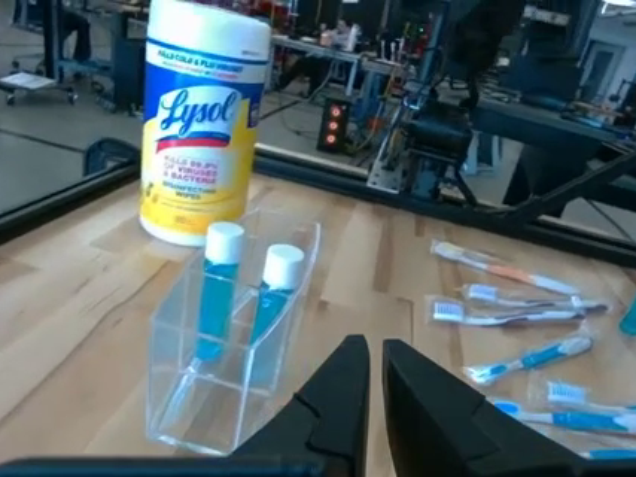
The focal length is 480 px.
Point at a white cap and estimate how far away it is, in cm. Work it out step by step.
Pixel: (286, 258)
Edge pixels: (279, 288), (288, 244)
Span in the image = √((288 − 279)² + (288 − 244)²) = 45 px
Actual span ≈ 2.9 cm
Depth = focal length × actual span ÷ span in the image = 480 × 2.9 ÷ 45 = 30.9 cm
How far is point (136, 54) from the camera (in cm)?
368.1
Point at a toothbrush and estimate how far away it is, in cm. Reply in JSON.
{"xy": [617, 424], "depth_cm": 37.1}
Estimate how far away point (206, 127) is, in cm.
43.6
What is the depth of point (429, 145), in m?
0.691
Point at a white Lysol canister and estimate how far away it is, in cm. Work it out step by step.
Pixel: (206, 43)
Edge pixels: (145, 119), (255, 129)
Span in the image = √((255 − 145)² + (129 − 119)²) = 110 px
Actual span ≈ 10.1 cm
Depth = focal length × actual span ÷ span in the image = 480 × 10.1 ÷ 110 = 44.1 cm
